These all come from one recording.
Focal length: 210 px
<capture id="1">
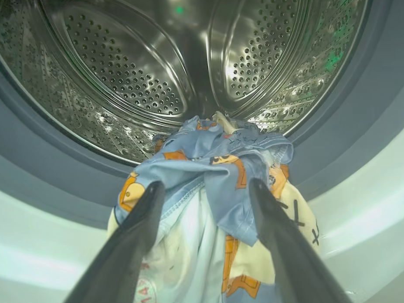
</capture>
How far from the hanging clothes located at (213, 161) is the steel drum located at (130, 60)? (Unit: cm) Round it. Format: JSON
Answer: {"answer_cm": 36}
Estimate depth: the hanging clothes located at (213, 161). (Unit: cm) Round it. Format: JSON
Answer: {"answer_cm": 17}
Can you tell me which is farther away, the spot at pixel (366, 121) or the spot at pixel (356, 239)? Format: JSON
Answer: {"answer": "spot at pixel (356, 239)"}
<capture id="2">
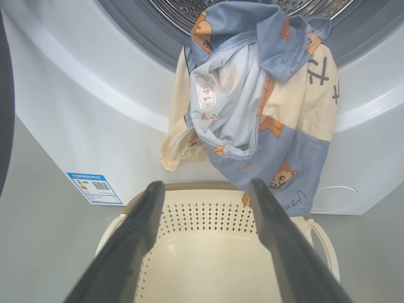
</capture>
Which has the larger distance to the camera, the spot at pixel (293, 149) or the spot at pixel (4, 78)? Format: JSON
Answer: {"answer": "spot at pixel (293, 149)"}
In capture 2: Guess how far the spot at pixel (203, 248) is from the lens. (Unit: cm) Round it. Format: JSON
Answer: {"answer_cm": 43}
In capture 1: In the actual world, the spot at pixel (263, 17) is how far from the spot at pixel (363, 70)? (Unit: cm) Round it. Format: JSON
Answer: {"answer_cm": 31}
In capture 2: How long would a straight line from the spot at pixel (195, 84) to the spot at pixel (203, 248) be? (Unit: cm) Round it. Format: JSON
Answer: {"answer_cm": 34}
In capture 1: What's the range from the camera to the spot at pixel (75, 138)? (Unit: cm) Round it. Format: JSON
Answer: {"answer_cm": 22}
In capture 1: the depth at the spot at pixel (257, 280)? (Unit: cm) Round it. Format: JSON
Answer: {"answer_cm": 18}
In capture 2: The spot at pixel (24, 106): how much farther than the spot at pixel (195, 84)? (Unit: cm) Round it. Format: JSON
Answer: {"answer_cm": 6}
